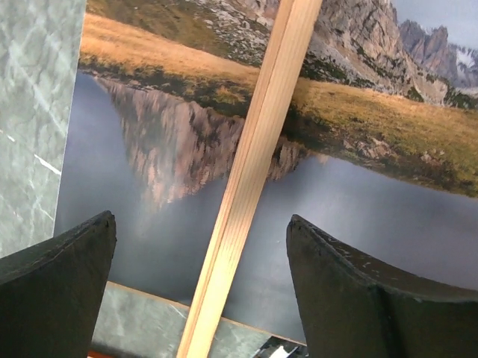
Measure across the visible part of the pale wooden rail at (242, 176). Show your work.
True size ≈ 2.1 cm
Endpoints: (230, 172), (264, 183)
Size in the image = √((264 - 230)² + (183 - 172)²) = 36 px
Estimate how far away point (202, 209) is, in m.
0.216
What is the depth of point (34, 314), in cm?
8.0
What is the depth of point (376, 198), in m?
0.198
